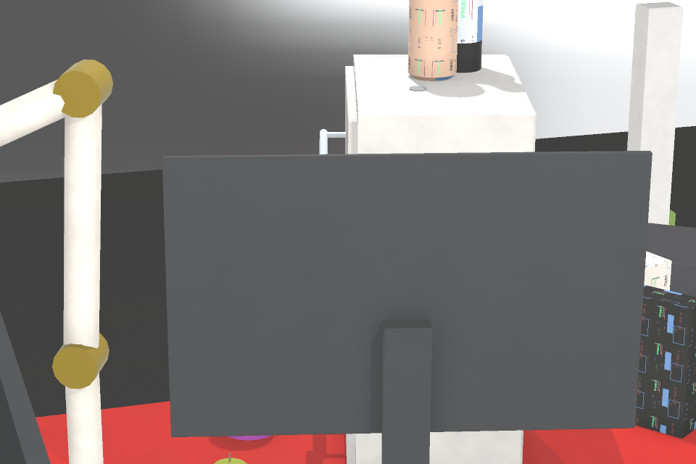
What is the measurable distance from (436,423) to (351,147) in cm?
35.0

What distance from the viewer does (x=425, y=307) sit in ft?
6.45

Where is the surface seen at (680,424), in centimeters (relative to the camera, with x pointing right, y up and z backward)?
(45.6, -26.4, -231.2)

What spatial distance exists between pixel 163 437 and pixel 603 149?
5.11m

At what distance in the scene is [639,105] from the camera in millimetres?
4636

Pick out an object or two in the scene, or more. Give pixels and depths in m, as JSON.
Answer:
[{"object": "box", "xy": [667, 363], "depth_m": 2.301}]

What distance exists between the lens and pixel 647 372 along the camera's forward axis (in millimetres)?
2323

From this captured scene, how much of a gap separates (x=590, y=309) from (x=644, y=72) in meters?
2.71

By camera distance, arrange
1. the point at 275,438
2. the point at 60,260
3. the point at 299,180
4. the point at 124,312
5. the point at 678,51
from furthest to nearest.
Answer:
the point at 60,260 → the point at 124,312 → the point at 678,51 → the point at 275,438 → the point at 299,180

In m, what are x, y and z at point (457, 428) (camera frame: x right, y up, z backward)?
(0.131, -0.235, -2.018)

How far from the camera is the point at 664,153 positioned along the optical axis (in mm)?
4683

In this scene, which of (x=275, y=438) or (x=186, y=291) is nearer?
(x=186, y=291)

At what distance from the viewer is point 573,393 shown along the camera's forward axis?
79.23 inches

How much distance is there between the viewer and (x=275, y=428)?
200.5 cm

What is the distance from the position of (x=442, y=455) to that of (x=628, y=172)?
1.567 ft

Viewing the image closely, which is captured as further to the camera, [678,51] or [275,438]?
[678,51]

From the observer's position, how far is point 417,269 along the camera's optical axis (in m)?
1.95

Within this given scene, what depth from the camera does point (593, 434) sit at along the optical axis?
2.33m
